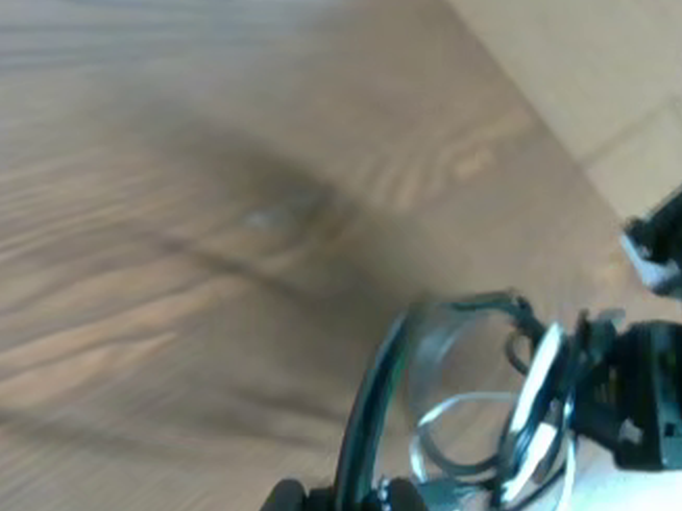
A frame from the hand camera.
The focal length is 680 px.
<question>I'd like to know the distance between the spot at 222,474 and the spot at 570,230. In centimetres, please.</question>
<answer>53.5 cm</answer>
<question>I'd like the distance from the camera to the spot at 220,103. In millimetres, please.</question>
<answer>522 mm</answer>
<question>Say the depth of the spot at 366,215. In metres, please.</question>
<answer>0.554 m</answer>
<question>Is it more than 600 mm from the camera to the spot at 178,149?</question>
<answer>no</answer>
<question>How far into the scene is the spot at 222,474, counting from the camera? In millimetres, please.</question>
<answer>363 mm</answer>
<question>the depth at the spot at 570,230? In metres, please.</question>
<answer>0.763 m</answer>
